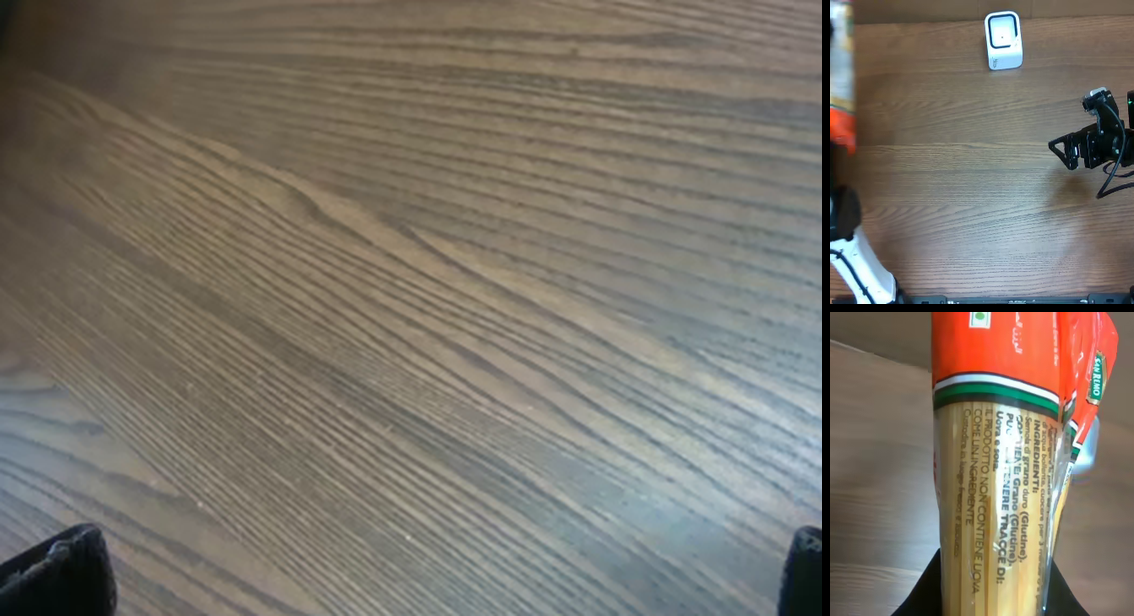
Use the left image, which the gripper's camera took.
Prompt: Tell me if the table at column 512, row 248 is nearer to the camera than 26 inches. (Y/N)
Response: Y

Prompt: What distance separates the surface at column 188, row 173 from the table at column 512, row 248?
Response: 8.1 inches

Prompt: does the surface at column 188, row 173 exceed 11 inches in distance from the camera
(Y/N)
Response: Y

Prompt: The surface at column 605, row 181 — depth?
Response: 11.2 inches

Prompt: Let me know the depth of the surface at column 538, row 517.
Response: 10.3 inches

Prompt: Looking at this photo, would you say the surface at column 807, row 336 is nearer to the camera than the surface at column 575, row 20? (Y/N)
Response: Y

Prompt: How far is the surface at column 807, row 336 located from the surface at column 538, row 580?
Response: 5.1 inches

